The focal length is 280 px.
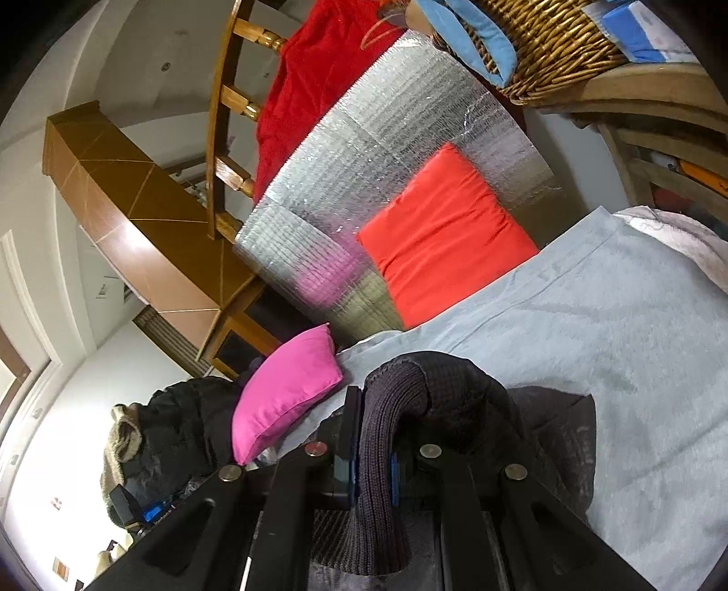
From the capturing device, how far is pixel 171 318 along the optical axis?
3.309 feet

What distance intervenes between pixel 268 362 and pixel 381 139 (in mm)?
698

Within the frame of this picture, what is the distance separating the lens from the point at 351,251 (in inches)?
35.22

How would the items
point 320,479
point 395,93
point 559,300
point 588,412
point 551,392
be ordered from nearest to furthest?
point 320,479 → point 588,412 → point 551,392 → point 559,300 → point 395,93

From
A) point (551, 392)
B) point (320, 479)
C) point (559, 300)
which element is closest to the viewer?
point (320, 479)

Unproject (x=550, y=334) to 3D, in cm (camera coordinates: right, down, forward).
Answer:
(25.9, 2.6, 34.0)

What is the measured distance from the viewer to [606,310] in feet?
0.890

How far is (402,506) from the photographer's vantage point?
2.72 inches

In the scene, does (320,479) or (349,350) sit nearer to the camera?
(320,479)

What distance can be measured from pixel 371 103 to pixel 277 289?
0.742 meters

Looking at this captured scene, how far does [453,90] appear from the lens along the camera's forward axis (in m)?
0.498

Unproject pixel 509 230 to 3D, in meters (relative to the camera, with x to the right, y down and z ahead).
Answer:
(0.319, -0.194, 0.555)

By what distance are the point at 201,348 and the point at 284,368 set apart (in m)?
0.576

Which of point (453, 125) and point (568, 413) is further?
point (453, 125)

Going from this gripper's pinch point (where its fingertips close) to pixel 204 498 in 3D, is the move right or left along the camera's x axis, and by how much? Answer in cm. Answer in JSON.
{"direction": "left", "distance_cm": 4.7}

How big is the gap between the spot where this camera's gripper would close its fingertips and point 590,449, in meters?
0.223

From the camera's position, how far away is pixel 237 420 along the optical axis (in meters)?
0.647

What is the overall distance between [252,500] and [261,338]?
3.141 ft

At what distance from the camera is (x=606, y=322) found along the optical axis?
10.33 inches

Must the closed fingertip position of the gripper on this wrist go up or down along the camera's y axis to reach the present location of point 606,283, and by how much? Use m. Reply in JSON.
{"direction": "up", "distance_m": 0.083}

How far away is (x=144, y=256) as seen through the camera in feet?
2.715

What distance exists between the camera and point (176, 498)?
534 millimetres

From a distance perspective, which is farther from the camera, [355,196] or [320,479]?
[355,196]

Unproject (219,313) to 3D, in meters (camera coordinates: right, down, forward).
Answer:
(-0.523, -0.009, 0.890)

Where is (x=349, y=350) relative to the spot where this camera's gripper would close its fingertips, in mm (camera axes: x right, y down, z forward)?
(-50, 54, 610)

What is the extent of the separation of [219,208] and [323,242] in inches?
19.40

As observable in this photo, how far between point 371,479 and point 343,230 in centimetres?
84.4
